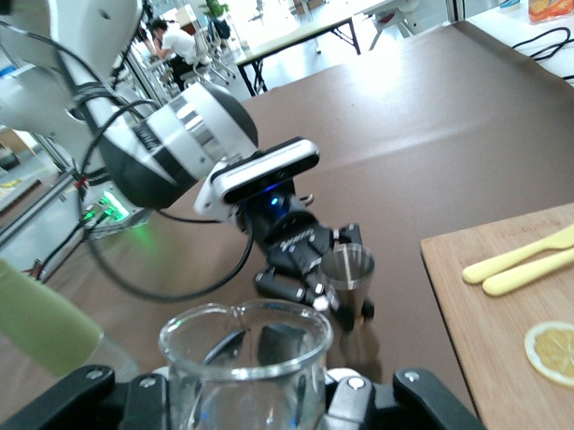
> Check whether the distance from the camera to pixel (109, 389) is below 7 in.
yes
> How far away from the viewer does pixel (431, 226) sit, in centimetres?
51.0 cm
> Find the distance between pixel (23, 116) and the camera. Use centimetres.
72.3 cm
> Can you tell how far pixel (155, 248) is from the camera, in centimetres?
76.6 cm
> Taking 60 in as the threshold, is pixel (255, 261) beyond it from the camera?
no
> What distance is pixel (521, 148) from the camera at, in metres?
0.569 m
